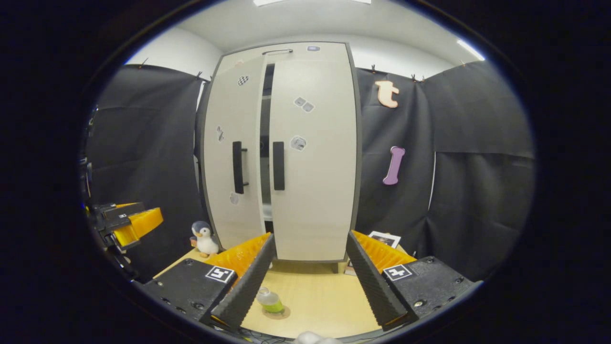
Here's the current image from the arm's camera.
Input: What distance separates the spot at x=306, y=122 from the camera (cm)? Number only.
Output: 40.4
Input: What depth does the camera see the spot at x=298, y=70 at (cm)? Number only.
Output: 37.5
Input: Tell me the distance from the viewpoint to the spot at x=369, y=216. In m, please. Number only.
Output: 1.017
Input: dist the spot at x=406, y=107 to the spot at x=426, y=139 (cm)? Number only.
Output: 30.7
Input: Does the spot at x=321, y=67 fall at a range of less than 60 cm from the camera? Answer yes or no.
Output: Yes.
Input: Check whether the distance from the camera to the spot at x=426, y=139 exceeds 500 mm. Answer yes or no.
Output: Yes.
